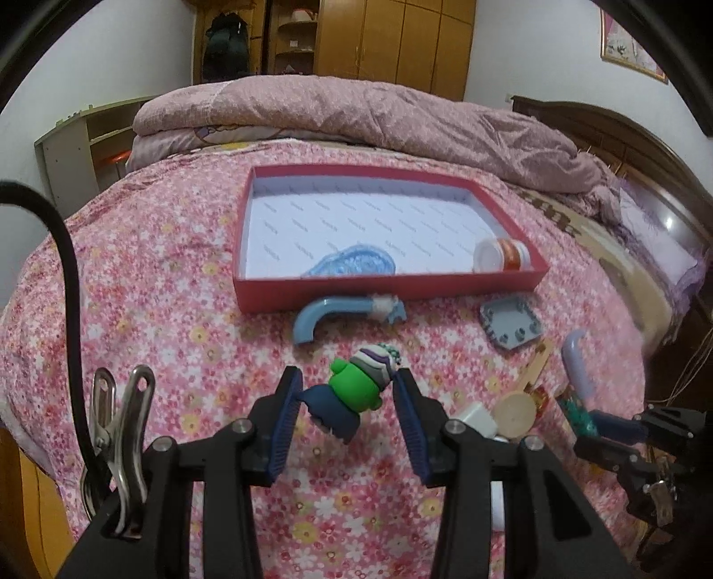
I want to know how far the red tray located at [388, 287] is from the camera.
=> 182 mm
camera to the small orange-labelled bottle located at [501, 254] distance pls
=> 199 mm
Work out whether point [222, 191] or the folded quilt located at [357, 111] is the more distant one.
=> the folded quilt located at [357, 111]
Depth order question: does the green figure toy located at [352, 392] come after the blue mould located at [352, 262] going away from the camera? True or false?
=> false
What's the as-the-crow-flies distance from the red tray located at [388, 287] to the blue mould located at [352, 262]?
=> 38 mm
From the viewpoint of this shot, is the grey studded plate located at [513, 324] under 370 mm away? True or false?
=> true
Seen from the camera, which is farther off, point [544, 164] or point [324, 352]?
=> point [544, 164]
